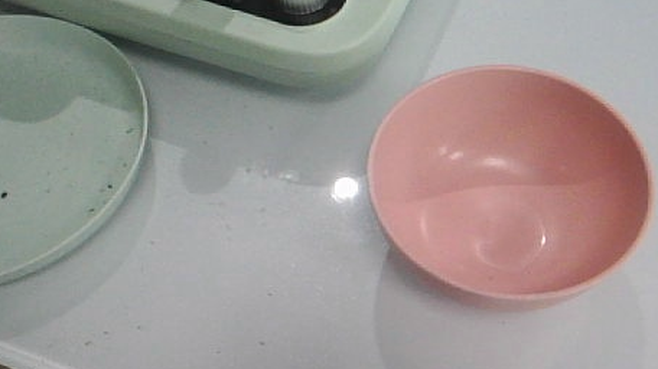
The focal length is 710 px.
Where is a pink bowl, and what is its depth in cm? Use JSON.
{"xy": [512, 179], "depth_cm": 38.8}
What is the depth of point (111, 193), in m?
0.39
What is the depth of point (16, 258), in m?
0.37
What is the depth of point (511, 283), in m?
0.36
